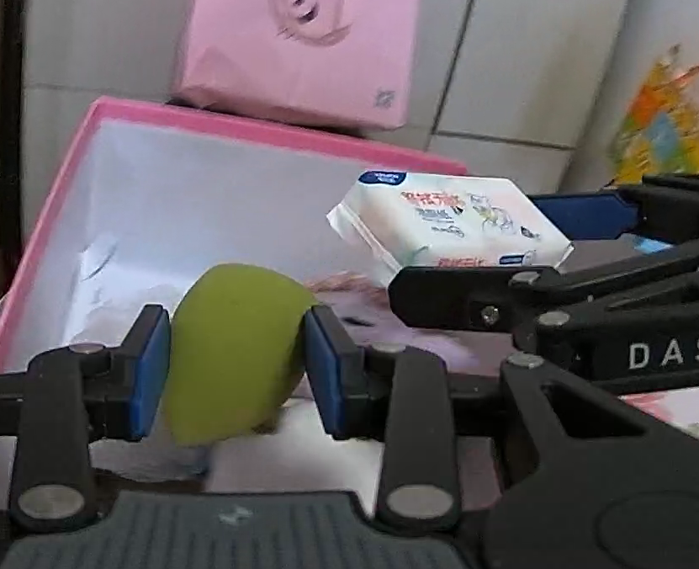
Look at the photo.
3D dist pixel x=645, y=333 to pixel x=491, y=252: 8.4 centimeters
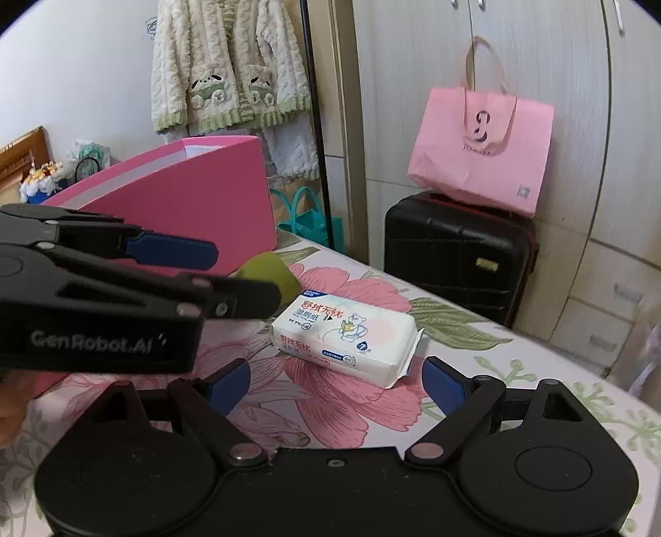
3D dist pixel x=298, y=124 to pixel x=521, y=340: 114.3 centimeters
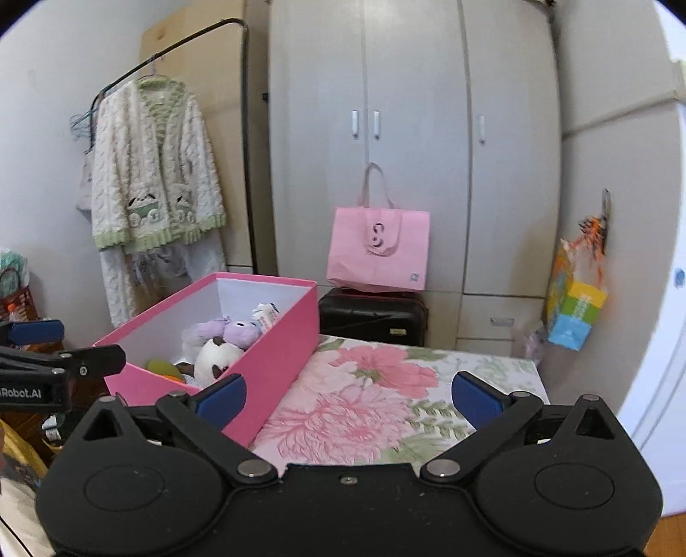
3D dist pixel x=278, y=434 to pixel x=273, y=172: 98.8 centimeters
